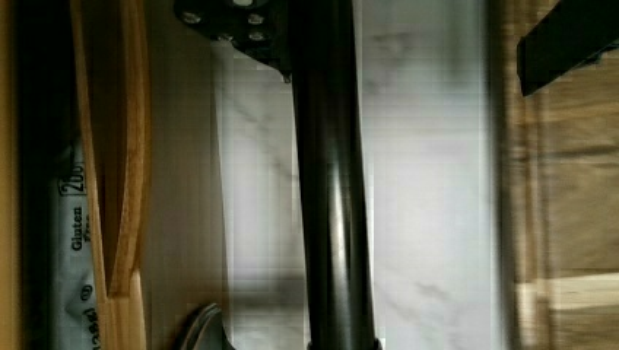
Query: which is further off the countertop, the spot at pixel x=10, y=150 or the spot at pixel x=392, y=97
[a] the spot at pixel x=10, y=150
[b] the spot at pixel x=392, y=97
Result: [a]
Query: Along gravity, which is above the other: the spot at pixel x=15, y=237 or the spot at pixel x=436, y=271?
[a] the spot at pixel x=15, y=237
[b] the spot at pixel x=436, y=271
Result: [a]
